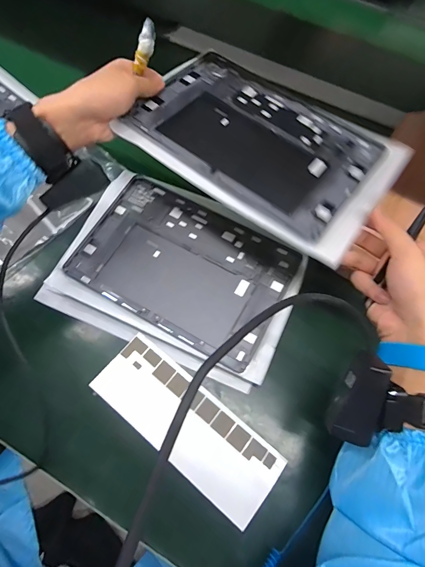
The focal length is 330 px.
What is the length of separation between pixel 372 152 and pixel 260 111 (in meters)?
0.137

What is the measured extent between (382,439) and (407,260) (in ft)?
0.488

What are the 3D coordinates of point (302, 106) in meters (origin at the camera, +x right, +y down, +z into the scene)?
(0.109, -0.214, 0.404)

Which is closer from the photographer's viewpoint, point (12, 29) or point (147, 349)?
point (147, 349)

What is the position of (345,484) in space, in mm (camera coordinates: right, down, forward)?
(112, 170, 281)

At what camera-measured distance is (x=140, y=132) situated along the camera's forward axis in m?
0.365

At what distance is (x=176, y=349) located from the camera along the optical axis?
392 mm

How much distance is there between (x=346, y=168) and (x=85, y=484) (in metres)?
0.431

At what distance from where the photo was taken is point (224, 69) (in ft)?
1.382

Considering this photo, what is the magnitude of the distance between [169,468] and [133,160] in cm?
44.1

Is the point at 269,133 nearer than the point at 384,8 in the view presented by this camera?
Yes

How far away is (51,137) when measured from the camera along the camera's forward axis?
1.036 feet

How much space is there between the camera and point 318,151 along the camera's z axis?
365mm

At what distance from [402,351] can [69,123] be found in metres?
0.369

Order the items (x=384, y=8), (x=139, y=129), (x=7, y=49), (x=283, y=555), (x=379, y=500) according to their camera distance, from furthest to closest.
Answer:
(x=7, y=49), (x=384, y=8), (x=139, y=129), (x=283, y=555), (x=379, y=500)

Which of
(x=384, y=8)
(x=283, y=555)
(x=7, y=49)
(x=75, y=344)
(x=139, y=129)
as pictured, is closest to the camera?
(x=283, y=555)

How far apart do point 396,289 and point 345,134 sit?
0.206 meters

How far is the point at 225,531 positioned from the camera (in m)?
0.331

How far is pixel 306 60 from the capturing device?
1.222 metres

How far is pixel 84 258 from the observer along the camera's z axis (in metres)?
0.424

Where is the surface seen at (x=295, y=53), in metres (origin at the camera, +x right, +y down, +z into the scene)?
(0.301, -0.835, 1.209)

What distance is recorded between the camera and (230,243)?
1.417 feet
